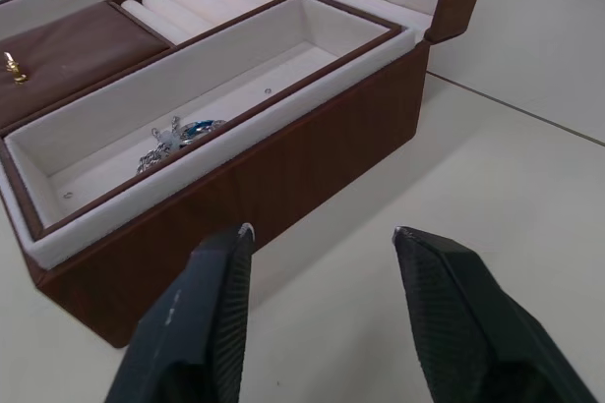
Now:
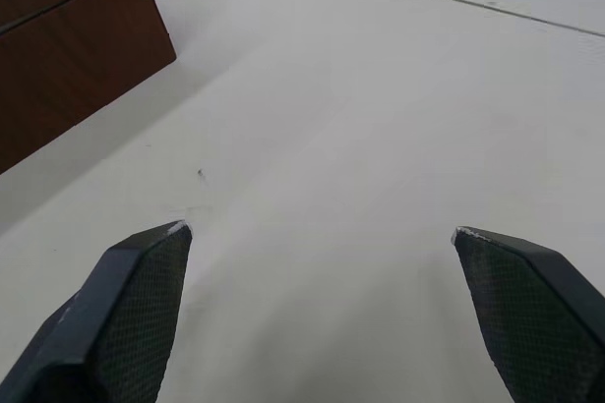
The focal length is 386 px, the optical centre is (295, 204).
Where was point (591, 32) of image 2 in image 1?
out of view
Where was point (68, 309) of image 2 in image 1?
on the gripper
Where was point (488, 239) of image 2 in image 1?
on the gripper
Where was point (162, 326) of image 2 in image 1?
on the gripper
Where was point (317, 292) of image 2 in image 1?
out of view
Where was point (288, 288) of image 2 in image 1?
out of view
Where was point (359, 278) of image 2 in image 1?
out of view
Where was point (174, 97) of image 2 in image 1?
[301, 287]
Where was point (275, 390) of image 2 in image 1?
out of view
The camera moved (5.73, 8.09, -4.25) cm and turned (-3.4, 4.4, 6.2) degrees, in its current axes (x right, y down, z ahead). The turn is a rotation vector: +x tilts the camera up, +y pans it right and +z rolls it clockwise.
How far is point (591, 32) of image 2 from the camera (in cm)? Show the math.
Same point in image 1: out of view, so can't triangulate
Estimated depth ≈ 18.9 cm
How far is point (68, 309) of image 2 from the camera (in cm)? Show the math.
Same point in image 1: it moves with the camera, so can't triangulate
Estimated depth ≈ 6.0 cm
